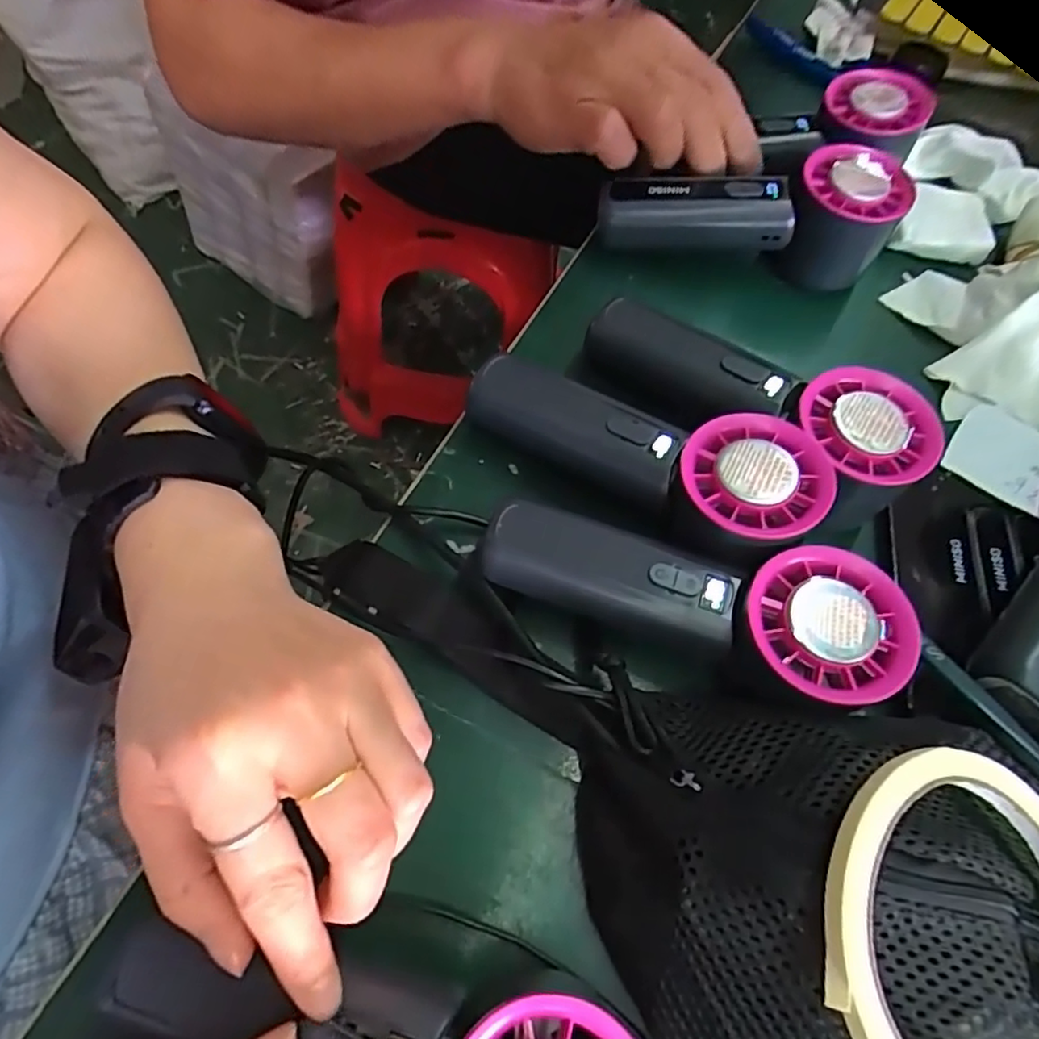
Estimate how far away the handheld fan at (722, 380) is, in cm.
29.4
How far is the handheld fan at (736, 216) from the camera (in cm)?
35.3
